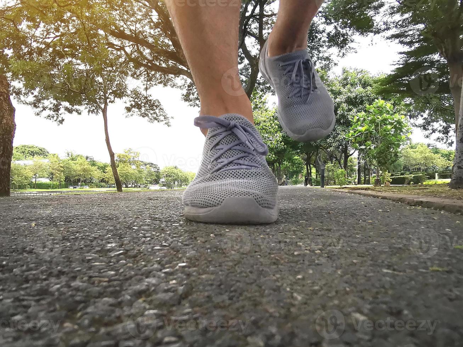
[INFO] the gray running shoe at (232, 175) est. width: 93 mm.
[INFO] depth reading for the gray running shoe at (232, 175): 385 mm.
